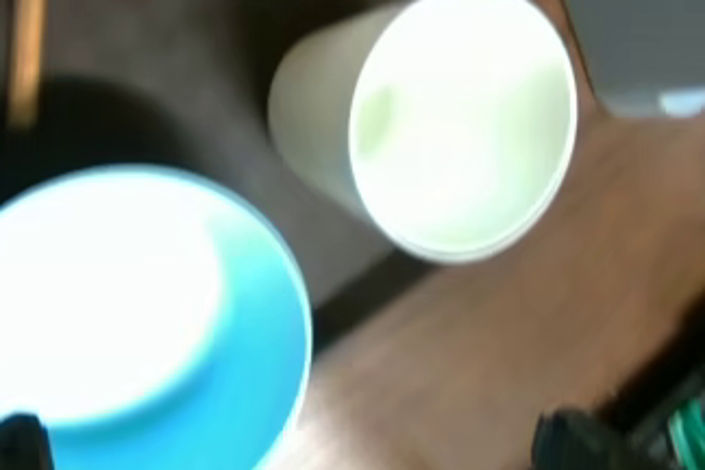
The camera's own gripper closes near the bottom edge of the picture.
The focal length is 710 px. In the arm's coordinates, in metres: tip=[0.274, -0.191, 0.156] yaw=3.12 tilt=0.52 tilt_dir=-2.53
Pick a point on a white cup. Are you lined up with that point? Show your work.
White cup: at (425, 94)
Going straight down, the gripper lands at: (91, 232)
Error right in the image ≈ 0.117 m
Error up in the image ≈ 0.045 m
Image right, in the arm's axes = (cos(yaw), sin(yaw)) = (cos(3.12), sin(3.12)) = (-1.000, 0.022)
Image up, in the arm's axes = (-sin(yaw), cos(yaw)) = (-0.022, -1.000)
Move = error right * image right + error up * image up = 0.117 * (-1.000, 0.022) + 0.045 * (-0.022, -1.000) = (-0.118, -0.042) m
Goal = tip + move = (0.274, -0.191) + (-0.118, -0.042) = (0.156, -0.233) m
Length of the move = sqrt((-0.118)^2 + (-0.042)^2) = 0.125 m
Lined up (within 0.02 m)? 0.125 >= 0.02, so no
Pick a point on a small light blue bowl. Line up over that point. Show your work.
Small light blue bowl: at (159, 460)
Going straight down, the gripper lands at: (91, 232)
Error right in the image ≈ 0.019 m
Error up in the image ≈ -0.080 m
Image right, in the arm's axes = (cos(yaw), sin(yaw)) = (cos(3.12), sin(3.12)) = (-1.000, 0.022)
Image up, in the arm's axes = (-sin(yaw), cos(yaw)) = (-0.022, -1.000)
Move = error right * image right + error up * image up = 0.019 * (-1.000, 0.022) + (-0.080) * (-0.022, -1.000) = (-0.017, 0.080) m
Goal = tip + move = (0.274, -0.191) + (-0.017, 0.080) = (0.257, -0.111) m
Length of the move = sqrt((-0.017)^2 + 0.080^2) = 0.082 m
Already lined up (within 0.02 m)? 0.082 >= 0.02, so no
